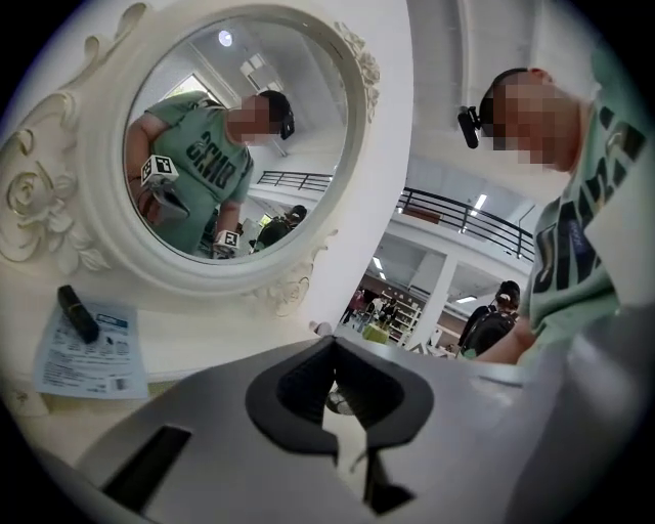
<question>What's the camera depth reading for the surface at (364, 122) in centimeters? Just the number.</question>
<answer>36.2</answer>
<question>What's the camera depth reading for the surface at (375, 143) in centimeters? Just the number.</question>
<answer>46.3</answer>
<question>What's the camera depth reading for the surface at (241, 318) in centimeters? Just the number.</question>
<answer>30.5</answer>
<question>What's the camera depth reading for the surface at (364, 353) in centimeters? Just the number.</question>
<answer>8.2</answer>
